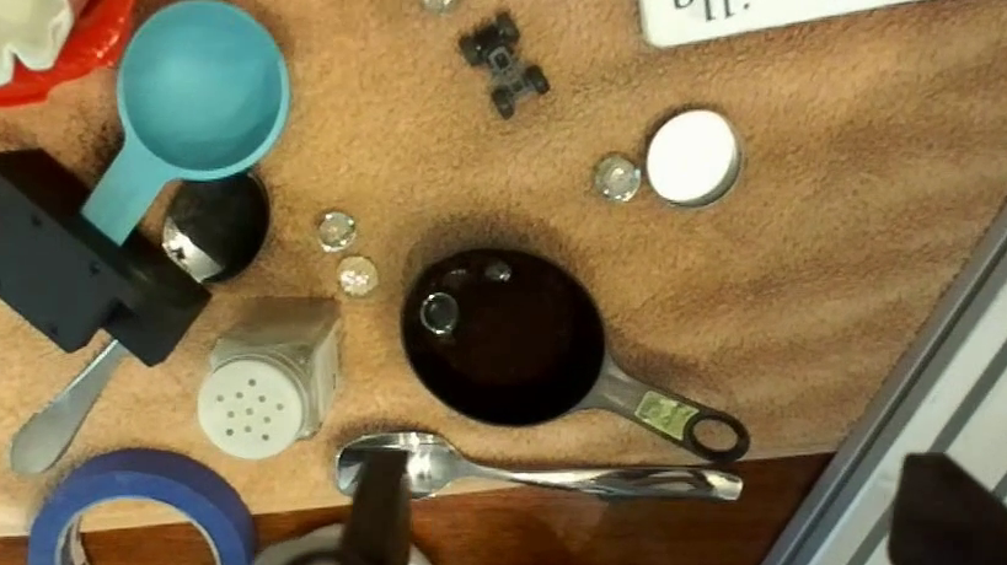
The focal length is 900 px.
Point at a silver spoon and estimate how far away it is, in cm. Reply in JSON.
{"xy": [594, 480], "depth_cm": 46.7}
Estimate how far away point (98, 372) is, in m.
0.442
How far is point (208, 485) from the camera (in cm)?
44.7
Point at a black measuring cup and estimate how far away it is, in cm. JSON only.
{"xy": [501, 333], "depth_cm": 43.6}
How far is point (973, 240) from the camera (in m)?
0.430
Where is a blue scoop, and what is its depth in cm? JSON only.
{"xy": [205, 90], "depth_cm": 39.8}
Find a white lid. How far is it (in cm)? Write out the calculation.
Location: (251, 408)
Endpoints: (198, 407), (304, 407)
Size in pixels = 304 - 198 = 106 px
Real size ≈ 4.0 cm
Distance from the camera = focal length * real size / size in pixels = 900 * 4.0 / 106 = 34.0 cm
